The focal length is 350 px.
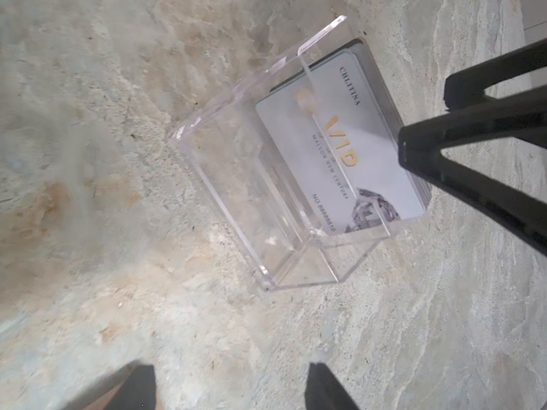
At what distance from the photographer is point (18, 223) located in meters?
0.129

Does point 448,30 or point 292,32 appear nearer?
point 292,32

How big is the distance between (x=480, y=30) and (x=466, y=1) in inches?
1.39

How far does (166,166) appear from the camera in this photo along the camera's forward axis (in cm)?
16.7

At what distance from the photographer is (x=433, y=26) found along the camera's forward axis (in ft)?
1.060

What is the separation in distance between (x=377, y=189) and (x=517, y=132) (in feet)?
0.220

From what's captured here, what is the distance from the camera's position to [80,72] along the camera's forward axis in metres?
0.142

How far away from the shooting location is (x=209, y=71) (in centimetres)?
18.3

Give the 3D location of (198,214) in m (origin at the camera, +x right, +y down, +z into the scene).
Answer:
(-0.040, 0.005, 0.178)

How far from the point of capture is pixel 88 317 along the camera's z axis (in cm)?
14.6

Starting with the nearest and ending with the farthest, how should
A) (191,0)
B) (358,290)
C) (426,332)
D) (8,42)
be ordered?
(8,42) → (191,0) → (358,290) → (426,332)

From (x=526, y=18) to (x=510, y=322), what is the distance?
1.226ft

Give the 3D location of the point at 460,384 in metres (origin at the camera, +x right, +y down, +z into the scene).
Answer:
(0.163, 0.147, 0.338)

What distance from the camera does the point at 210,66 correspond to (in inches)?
7.19

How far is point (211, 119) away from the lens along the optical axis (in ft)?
0.593

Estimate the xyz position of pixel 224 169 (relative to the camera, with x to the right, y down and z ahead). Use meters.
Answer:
(-0.028, -0.018, 0.185)

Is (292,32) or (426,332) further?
(426,332)

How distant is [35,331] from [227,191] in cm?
10.4

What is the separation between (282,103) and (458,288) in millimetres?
259

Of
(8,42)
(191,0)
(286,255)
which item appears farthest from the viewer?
(286,255)

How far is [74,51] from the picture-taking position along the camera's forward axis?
0.141 meters

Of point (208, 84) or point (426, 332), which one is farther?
point (426, 332)

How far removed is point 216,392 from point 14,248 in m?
0.118
